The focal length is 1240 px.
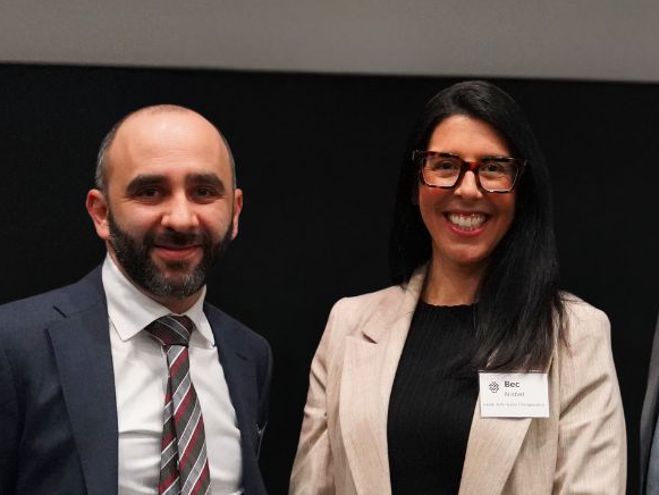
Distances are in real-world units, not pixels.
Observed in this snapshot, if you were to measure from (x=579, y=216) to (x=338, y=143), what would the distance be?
75cm

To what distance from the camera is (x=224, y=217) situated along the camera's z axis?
2.41m

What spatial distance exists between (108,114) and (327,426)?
1.47 m

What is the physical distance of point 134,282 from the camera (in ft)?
7.91

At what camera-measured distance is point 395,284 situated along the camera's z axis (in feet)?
8.82

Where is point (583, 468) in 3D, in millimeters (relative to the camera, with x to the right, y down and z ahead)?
(484, 422, 2327)

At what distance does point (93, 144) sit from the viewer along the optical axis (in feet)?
11.9

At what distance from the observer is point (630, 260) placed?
3.68m

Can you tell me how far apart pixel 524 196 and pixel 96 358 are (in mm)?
899

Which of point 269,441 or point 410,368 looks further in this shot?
point 269,441

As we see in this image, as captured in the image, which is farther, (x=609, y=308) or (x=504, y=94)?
(x=609, y=308)

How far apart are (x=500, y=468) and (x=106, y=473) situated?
28.2 inches

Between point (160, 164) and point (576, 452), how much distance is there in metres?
0.96

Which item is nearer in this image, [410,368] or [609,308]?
[410,368]

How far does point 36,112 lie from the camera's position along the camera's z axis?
11.9 ft

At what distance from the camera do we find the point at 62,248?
11.9ft

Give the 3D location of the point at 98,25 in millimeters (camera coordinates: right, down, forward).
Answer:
(-676, -653, 3723)

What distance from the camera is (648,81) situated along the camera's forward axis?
3.72 m

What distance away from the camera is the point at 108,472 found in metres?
2.24

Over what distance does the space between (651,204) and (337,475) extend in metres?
1.65

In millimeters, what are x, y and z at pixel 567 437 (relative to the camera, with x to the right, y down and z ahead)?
(460, 368, 2362)
